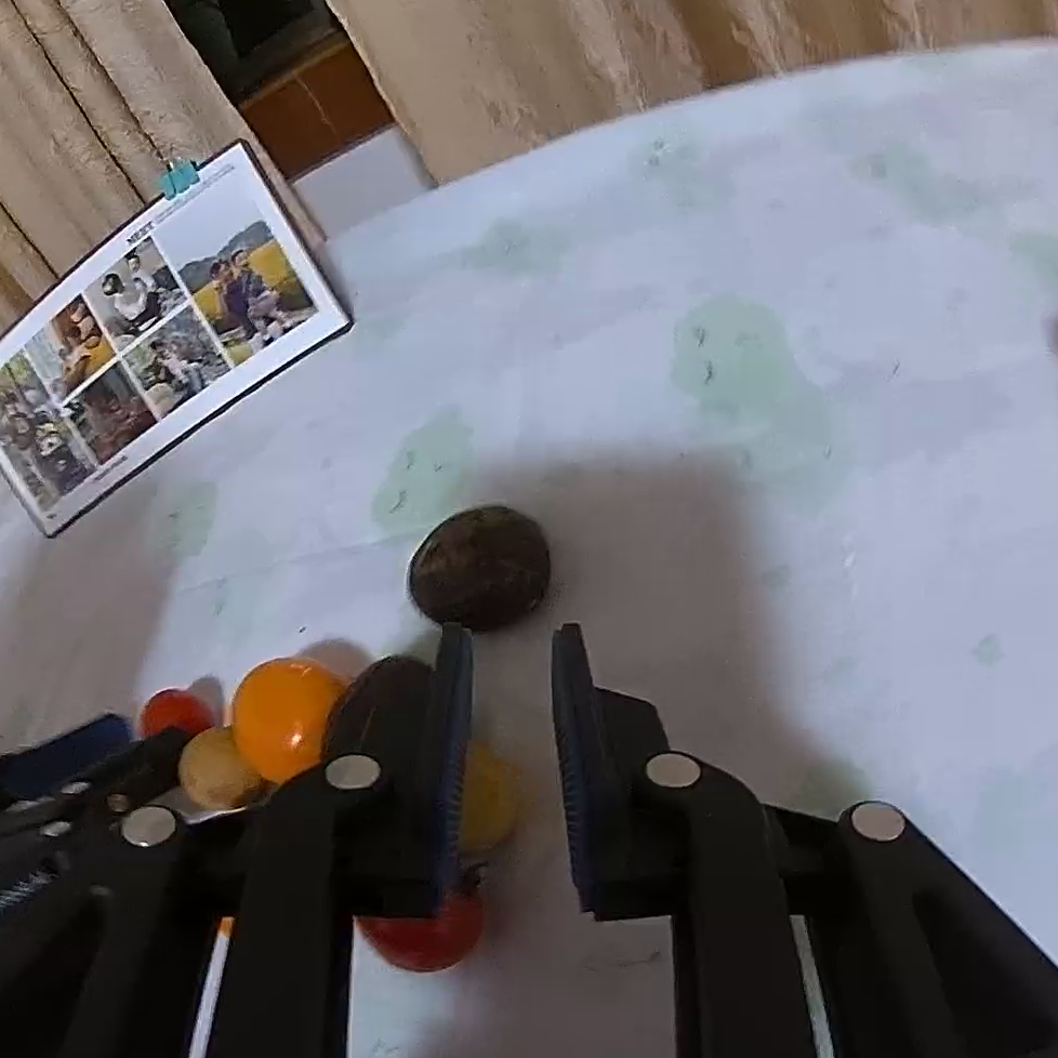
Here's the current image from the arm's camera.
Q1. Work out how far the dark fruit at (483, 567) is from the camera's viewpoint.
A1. Roughly 18.2 centimetres.

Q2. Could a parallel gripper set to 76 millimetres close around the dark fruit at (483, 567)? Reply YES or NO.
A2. YES

